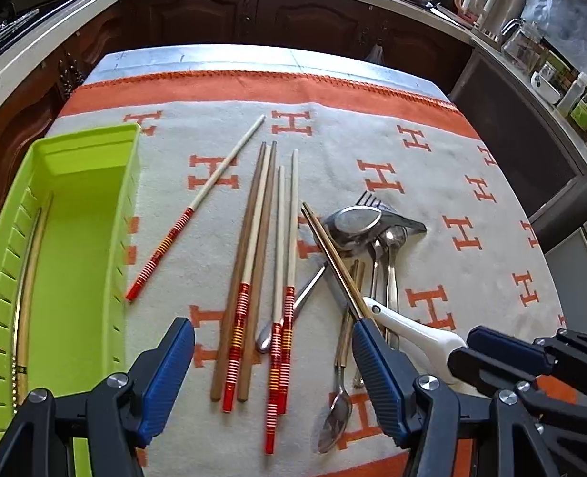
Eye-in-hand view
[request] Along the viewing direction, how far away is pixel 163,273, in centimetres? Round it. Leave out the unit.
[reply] 20
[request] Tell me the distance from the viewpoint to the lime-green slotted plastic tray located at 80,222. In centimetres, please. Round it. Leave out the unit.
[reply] 20
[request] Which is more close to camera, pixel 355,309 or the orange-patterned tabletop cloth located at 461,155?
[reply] pixel 355,309
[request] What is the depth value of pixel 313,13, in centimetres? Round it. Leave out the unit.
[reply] 67
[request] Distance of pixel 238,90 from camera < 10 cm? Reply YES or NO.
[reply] NO.
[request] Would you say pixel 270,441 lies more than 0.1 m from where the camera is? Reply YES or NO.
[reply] YES.
